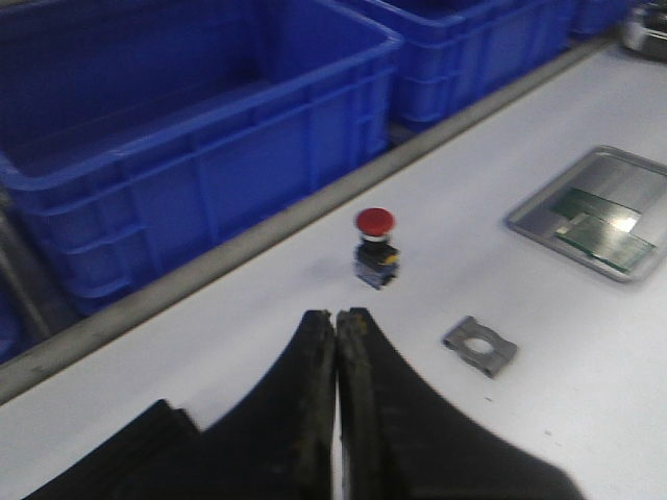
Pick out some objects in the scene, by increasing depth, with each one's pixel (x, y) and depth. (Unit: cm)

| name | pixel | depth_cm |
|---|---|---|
| blue plastic bin | [11, 336] | 43.2 |
| metal tray | [607, 213] | 59.5 |
| blue plastic bin | [454, 53] | 66.3 |
| blue plastic bin | [138, 138] | 68.6 |

